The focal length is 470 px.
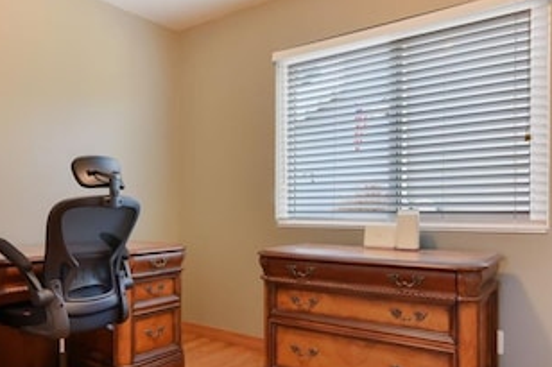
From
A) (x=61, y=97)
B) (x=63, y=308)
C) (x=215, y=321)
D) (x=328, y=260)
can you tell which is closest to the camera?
(x=63, y=308)

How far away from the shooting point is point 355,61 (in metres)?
3.08

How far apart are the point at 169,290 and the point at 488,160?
1924 mm

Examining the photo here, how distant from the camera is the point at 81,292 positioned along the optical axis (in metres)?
2.05

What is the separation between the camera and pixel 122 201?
80.6 inches

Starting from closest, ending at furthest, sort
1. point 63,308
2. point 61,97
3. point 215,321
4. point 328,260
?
point 63,308 → point 328,260 → point 61,97 → point 215,321

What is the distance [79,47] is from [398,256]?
7.93 feet

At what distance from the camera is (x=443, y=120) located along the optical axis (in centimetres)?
275

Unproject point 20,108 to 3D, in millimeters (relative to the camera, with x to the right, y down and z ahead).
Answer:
(-1573, -459, 2655)

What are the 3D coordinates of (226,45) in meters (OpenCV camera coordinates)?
(-0.41, -1.07, 3.61)

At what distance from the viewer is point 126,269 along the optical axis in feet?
7.60

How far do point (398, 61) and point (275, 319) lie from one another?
167 cm

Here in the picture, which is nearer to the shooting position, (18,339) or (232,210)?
(18,339)

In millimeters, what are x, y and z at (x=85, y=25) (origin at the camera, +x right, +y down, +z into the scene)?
(-1335, -1088, 3075)

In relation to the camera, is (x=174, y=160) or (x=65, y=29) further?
(x=174, y=160)

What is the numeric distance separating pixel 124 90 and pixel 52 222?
1.73 meters

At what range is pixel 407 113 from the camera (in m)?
2.87

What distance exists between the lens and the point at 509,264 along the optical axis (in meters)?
2.54

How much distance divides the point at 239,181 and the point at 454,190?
1.47 m

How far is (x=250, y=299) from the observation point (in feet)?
11.0

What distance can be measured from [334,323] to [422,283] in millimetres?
478

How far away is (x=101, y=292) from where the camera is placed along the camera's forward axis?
7.01 feet

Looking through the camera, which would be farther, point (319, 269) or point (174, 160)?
point (174, 160)
